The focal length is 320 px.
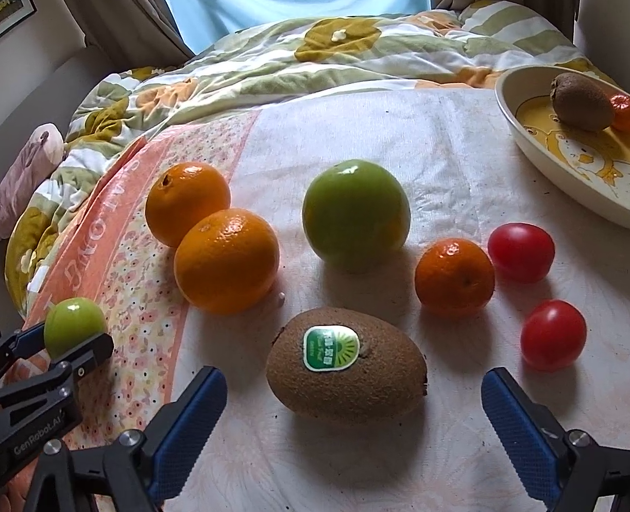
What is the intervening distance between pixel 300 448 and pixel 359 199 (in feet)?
0.379

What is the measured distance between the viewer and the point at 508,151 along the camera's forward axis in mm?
189

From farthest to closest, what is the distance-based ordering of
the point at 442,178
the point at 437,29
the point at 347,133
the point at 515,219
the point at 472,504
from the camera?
the point at 437,29, the point at 347,133, the point at 442,178, the point at 515,219, the point at 472,504

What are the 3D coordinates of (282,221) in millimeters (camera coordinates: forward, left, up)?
(202, 21, 22)

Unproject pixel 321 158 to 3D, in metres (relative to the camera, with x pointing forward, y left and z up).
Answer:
(0.228, -0.003, 0.073)

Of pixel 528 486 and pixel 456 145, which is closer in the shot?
pixel 528 486

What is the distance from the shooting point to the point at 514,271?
0.130 meters

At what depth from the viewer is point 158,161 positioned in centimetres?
30.6

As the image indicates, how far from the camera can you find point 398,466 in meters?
0.109

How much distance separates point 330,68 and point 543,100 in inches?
22.72

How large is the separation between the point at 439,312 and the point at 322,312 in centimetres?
5.1

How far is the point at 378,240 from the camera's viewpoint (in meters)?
0.141

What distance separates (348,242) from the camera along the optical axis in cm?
14.3

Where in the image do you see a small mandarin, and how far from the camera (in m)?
(454, 275), 0.120 m

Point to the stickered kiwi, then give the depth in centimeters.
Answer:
(347, 373), 10.4 centimeters

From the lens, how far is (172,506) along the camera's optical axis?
0.119m

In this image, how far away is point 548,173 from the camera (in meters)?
0.151

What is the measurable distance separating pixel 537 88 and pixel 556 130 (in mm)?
55

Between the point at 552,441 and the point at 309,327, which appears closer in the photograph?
the point at 552,441

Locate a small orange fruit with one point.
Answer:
(626,111)
